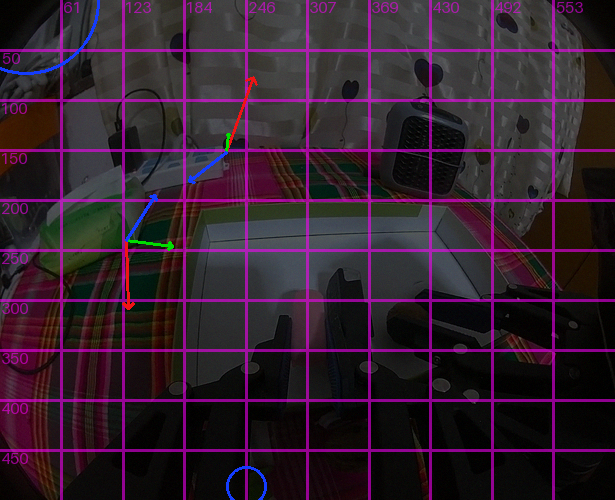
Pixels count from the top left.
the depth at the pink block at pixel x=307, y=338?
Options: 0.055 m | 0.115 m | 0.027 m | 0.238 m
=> 0.115 m
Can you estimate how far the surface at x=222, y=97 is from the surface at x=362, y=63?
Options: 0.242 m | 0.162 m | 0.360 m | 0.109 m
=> 0.242 m
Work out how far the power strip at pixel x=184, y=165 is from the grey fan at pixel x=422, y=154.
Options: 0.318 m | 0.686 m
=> 0.318 m
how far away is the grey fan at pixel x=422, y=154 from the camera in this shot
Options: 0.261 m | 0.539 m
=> 0.261 m
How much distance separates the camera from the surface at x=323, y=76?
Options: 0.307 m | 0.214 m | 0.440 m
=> 0.307 m
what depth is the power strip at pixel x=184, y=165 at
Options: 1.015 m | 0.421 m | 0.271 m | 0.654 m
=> 0.271 m
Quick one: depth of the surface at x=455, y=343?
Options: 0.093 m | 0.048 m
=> 0.093 m
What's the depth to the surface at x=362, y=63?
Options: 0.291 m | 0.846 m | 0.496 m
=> 0.291 m
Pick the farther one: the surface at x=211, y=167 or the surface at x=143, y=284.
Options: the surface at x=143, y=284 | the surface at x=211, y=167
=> the surface at x=211, y=167
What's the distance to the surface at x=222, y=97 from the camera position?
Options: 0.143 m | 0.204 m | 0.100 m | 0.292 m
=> 0.292 m
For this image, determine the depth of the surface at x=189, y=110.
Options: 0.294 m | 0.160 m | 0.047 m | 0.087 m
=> 0.294 m
